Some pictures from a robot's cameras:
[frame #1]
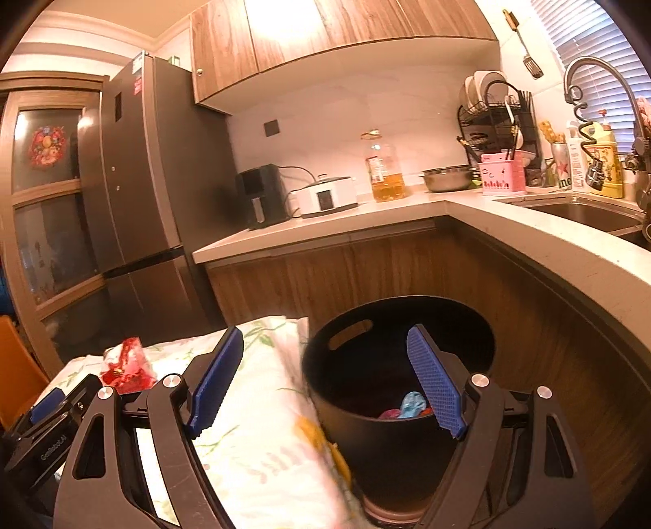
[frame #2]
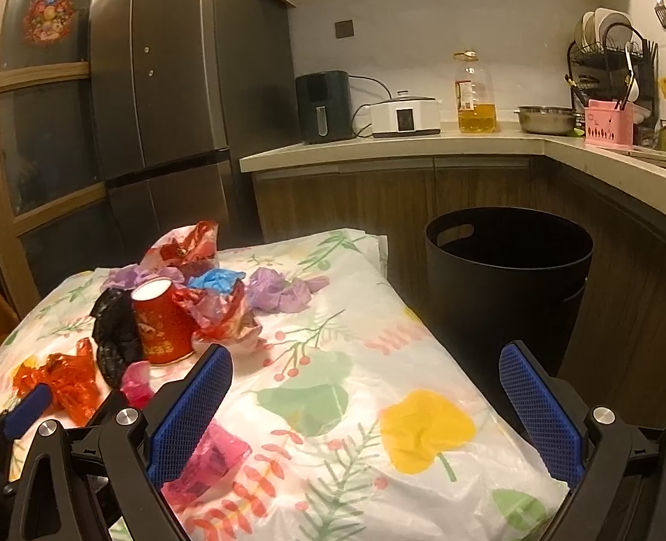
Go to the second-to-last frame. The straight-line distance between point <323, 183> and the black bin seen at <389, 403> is 35.0 inches.
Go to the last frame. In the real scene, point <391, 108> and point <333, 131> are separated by 10.4 inches, point to point.
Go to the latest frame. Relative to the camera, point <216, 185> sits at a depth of 39.4 inches.
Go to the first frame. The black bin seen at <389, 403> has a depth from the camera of 15.0 inches.
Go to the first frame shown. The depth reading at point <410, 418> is 6.3 inches.
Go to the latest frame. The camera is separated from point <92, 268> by 47.8 inches.
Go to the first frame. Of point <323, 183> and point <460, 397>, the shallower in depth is point <460, 397>.
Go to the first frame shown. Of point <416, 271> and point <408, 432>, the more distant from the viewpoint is point <416, 271>.
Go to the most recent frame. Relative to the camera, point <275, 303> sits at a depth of 15.9 inches.
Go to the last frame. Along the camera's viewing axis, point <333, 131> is 48.3 inches out.
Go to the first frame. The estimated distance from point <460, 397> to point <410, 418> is 4.9 inches.
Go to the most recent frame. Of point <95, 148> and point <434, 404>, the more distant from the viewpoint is point <95, 148>.
